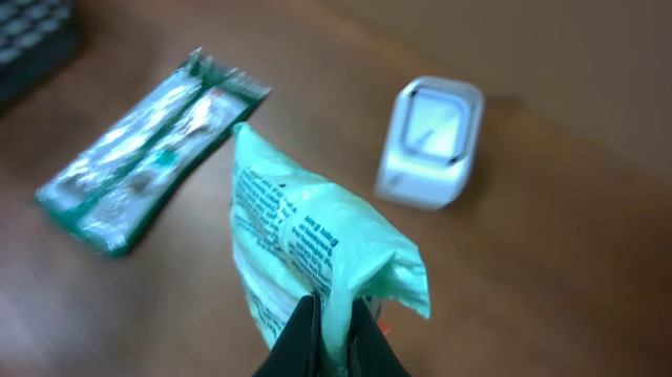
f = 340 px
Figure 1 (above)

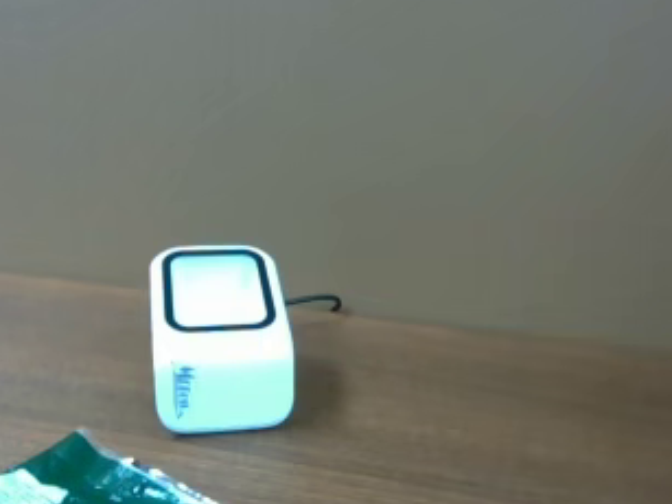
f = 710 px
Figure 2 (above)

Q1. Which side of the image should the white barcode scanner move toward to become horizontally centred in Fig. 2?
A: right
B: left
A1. A

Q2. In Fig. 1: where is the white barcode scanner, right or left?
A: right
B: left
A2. A

